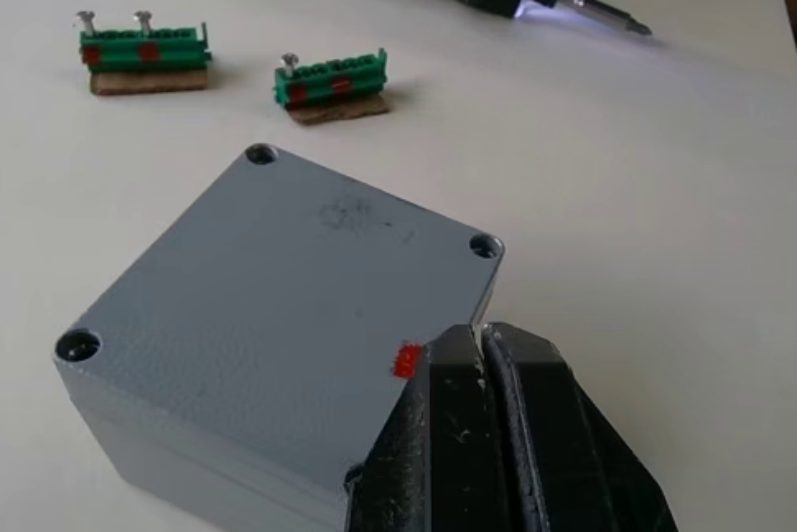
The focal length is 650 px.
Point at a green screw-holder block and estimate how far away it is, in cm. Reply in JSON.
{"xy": [354, 76], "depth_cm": 25.7}
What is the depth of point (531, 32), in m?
0.317
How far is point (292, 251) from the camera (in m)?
0.144
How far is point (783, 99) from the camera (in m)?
0.313
